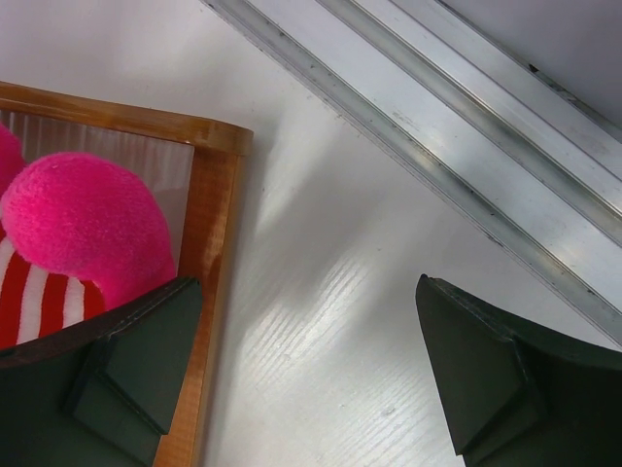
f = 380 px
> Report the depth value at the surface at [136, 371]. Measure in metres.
0.099 m.
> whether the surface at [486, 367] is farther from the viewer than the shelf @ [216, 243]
No.
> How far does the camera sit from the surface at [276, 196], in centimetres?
17.6 cm.
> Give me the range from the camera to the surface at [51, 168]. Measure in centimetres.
10.6 cm.
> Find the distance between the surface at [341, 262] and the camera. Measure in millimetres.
171 mm.
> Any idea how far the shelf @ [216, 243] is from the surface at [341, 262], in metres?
0.055 m.
